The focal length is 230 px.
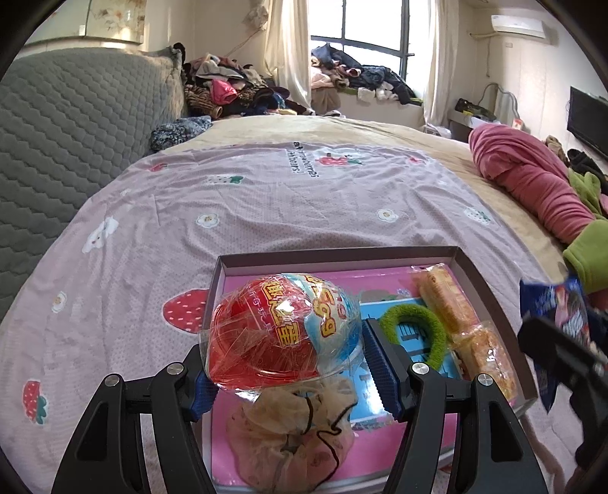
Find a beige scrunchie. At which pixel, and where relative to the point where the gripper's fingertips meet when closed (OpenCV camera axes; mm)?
(293, 433), offset (-4, 67, -20)

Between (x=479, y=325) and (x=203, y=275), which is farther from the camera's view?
(x=203, y=275)

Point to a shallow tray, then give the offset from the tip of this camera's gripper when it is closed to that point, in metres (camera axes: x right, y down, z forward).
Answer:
[342,257], offset (0.047, -0.039, 0.127)

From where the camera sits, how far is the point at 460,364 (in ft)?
0.575

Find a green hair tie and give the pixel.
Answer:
(414, 331)

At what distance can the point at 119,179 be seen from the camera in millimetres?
442

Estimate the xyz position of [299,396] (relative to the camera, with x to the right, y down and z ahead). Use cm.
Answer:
(-0.1, 8.3, 12.7)

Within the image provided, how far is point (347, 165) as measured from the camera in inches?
19.78

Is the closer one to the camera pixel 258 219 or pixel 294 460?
pixel 294 460

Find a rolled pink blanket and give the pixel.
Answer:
(532, 182)

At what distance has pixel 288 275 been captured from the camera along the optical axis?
96 mm

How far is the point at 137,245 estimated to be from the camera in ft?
0.926

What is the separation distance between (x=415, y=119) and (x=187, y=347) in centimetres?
300.5

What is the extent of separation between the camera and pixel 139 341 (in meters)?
0.184

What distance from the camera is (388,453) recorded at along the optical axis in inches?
4.89

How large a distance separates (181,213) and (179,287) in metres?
0.154

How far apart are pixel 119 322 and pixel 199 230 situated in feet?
0.545

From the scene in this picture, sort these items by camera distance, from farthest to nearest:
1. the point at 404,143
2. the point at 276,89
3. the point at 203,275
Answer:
the point at 276,89 → the point at 404,143 → the point at 203,275

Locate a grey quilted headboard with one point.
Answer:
[65,129]

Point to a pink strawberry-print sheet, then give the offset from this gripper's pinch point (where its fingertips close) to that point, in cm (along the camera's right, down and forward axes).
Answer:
[266,198], offset (-5.4, -13.5, 23.7)

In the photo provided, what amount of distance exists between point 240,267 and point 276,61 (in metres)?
2.289

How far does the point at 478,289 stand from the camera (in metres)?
0.225

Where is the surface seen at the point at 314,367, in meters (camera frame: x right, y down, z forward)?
(0.005, 0.041, 0.083)
